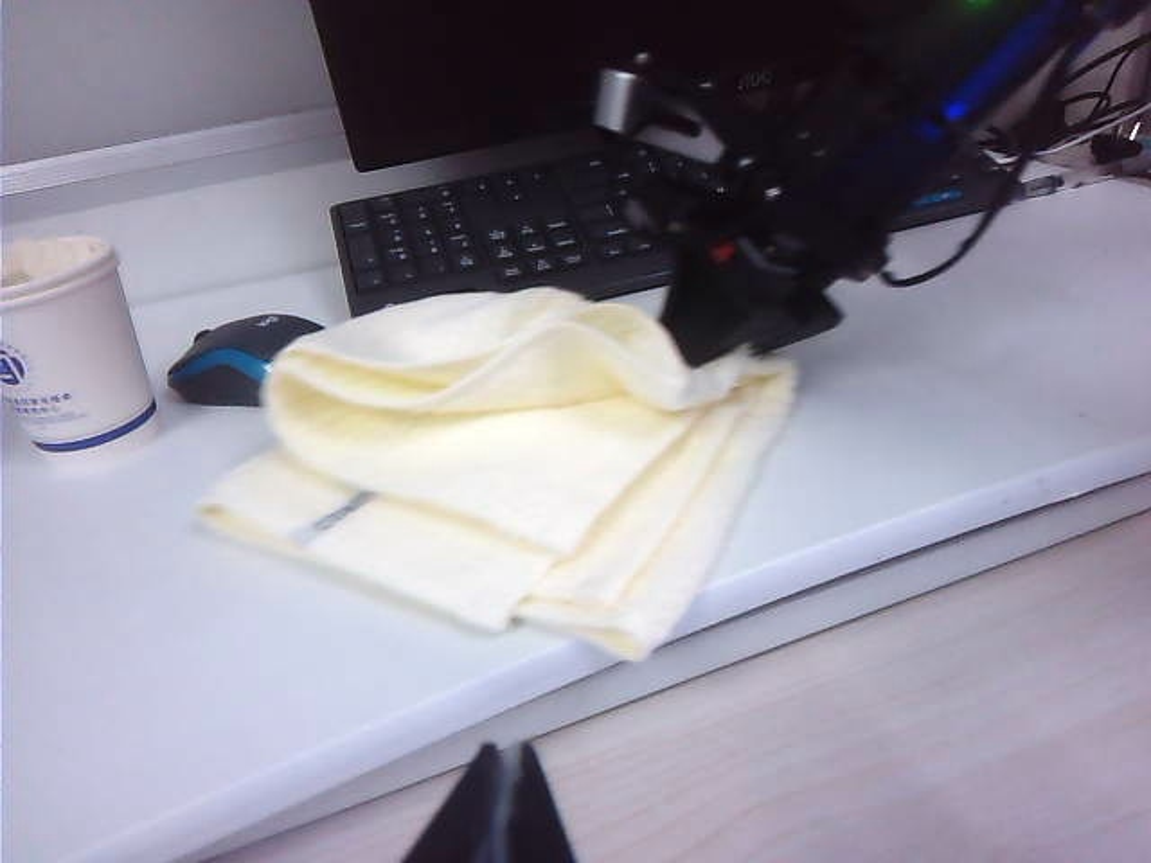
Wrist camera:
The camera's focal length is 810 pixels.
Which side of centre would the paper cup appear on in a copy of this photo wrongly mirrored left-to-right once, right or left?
right
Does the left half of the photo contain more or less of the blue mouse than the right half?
more
